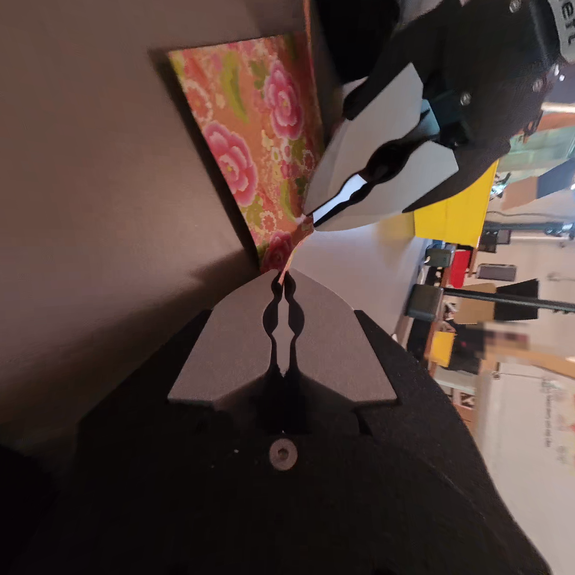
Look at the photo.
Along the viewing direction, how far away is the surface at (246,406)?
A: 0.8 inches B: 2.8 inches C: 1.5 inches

B: 2.8 inches

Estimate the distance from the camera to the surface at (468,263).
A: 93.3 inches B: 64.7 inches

A: 93.3 inches

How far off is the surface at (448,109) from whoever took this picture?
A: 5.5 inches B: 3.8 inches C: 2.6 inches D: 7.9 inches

A: 5.5 inches

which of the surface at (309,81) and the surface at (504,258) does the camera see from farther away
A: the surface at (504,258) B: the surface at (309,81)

A: the surface at (504,258)

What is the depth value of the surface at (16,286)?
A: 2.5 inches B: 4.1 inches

A: 2.5 inches

